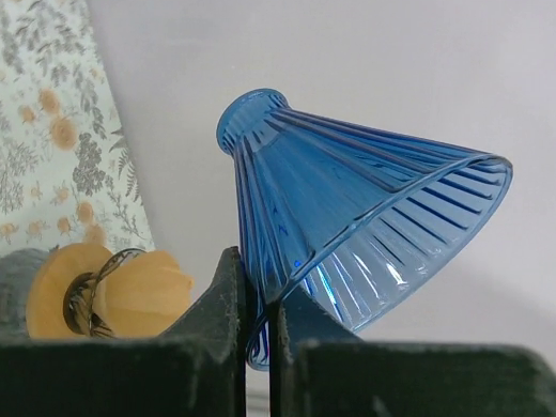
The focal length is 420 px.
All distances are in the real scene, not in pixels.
Say how far the spot at (469, 98) is from the spot at (315, 98).
Answer:
About 182 millimetres, straight-line.
Say how far the spot at (101, 147) is from the spot at (175, 185).
Answer:
About 124 millimetres, straight-line.
Say how far the spot at (520, 17) is from the spot at (97, 109).
Answer:
About 533 millimetres, straight-line.
Give the depth of the spot at (97, 109) relative to the camera.
Answer:
About 582 millimetres.
Is the spot at (469, 98) or the spot at (175, 185) the nearer one?
Answer:
Going with the spot at (469, 98).
